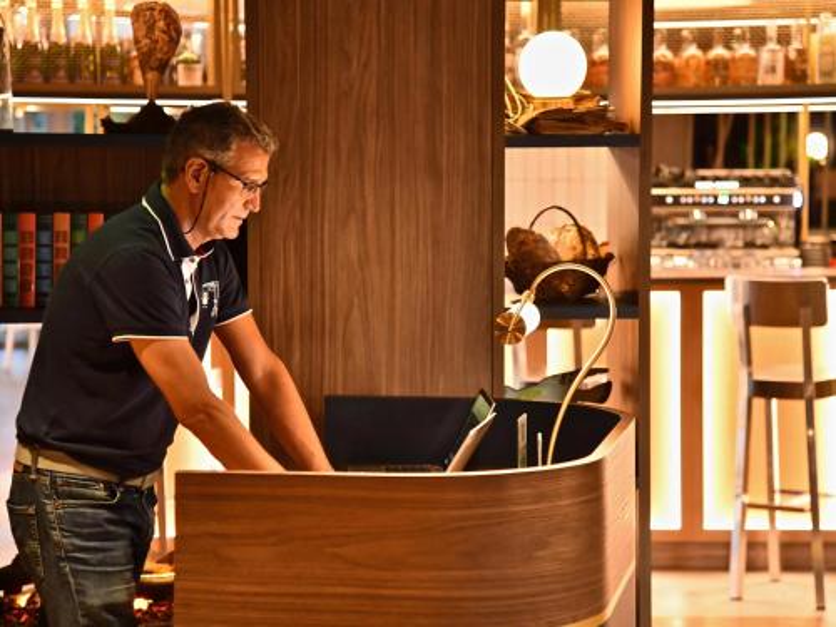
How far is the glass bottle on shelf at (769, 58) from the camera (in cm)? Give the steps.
Edges: (772, 24), (770, 85)
Physical span: about 32.9 cm
Span in the image = sqrt((772 - 770)^2 + (85 - 24)^2) = 61 px
Focal length: about 1610 px
Distance from the camera = focal length * physical span / span in the image = 1610 * 32.9 / 61 = 868.3 cm
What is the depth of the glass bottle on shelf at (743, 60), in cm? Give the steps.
Edges: (746, 28), (742, 86)
Physical span: about 31.5 cm
Span in the image = sqrt((746 - 742)^2 + (86 - 28)^2) = 58 px
Distance from the camera = focal length * physical span / span in the image = 1610 * 31.5 / 58 = 874.4 cm
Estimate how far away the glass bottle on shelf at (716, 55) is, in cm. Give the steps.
Edges: (718, 29), (718, 87)
Physical span: about 31.7 cm
Span in the image = 87 - 29 = 58 px
Distance from the camera = focal length * physical span / span in the image = 1610 * 31.7 / 58 = 879.9 cm
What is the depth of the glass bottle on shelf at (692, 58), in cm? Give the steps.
Edges: (691, 30), (690, 88)
Physical span: about 31.9 cm
Span in the image = sqrt((691 - 690)^2 + (88 - 30)^2) = 58 px
Distance from the camera = focal length * physical span / span in the image = 1610 * 31.9 / 58 = 885.5 cm
